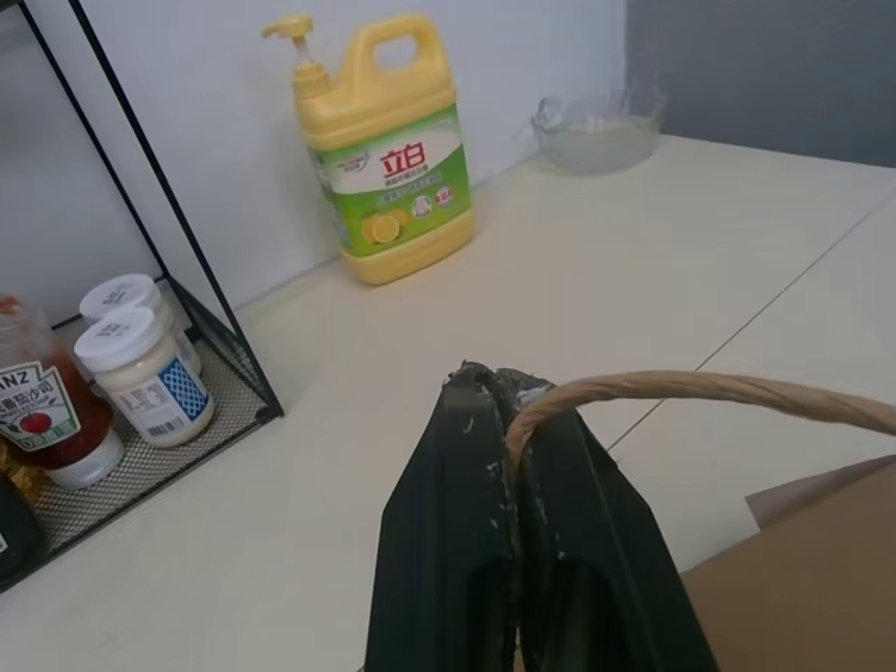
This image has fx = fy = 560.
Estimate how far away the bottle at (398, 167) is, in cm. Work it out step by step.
True size ~ 21.7 cm
Edges: (352, 41), (433, 262)
Size in pixels = sqrt((433 - 352)**2 + (262 - 41)**2) = 235 px
Depth = focal length * true size / size in pixels = 560 * 21.7 / 235 = 51.7 cm
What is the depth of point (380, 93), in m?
0.47
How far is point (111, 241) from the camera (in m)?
0.49
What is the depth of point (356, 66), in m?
0.46
